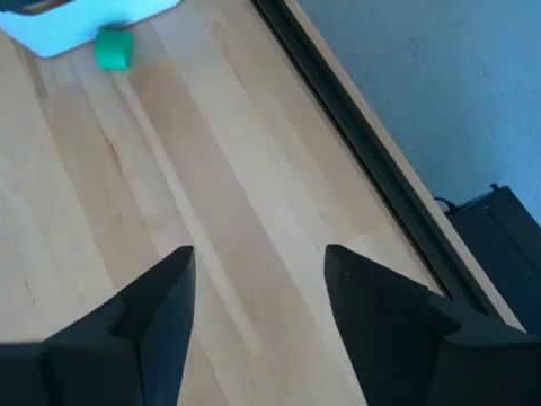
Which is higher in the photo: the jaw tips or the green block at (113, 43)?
the green block at (113, 43)
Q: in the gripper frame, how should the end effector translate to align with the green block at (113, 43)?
left: 12.7 cm, up: 7.5 cm
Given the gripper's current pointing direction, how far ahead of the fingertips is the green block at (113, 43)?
roughly 29.6 cm
